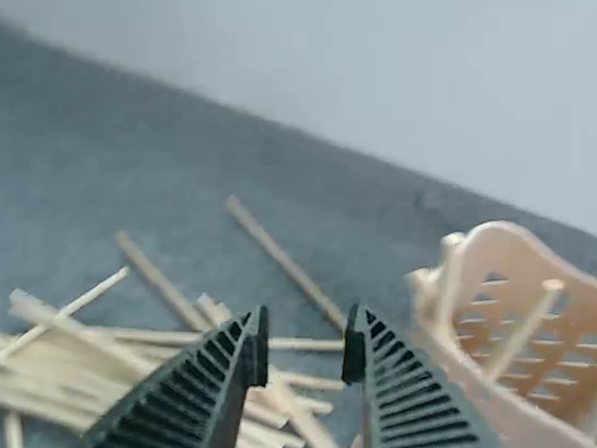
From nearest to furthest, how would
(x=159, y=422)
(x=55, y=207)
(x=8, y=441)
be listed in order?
(x=159, y=422), (x=8, y=441), (x=55, y=207)

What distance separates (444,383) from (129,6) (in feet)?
1.81

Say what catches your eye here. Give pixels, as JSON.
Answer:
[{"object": "basket", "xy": [531, 324]}]

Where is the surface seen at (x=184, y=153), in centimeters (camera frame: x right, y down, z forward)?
(-11.1, -6.9, 48.4)

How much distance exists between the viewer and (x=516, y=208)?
48.8 centimetres

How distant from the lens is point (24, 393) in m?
0.29

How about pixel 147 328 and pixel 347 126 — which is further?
pixel 347 126

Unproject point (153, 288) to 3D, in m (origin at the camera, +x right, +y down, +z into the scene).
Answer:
(-0.106, 0.047, 0.364)

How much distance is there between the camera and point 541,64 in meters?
0.42

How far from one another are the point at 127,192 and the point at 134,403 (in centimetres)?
37.2

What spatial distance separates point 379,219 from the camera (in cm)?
44.6

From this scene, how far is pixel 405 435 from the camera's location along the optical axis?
86mm

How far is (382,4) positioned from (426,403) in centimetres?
41.4

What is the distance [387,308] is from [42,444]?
23.8 centimetres

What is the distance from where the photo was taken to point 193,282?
0.37 metres

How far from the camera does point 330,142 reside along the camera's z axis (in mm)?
527

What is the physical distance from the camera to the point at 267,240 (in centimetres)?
41.0

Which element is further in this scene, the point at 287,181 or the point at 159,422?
the point at 287,181
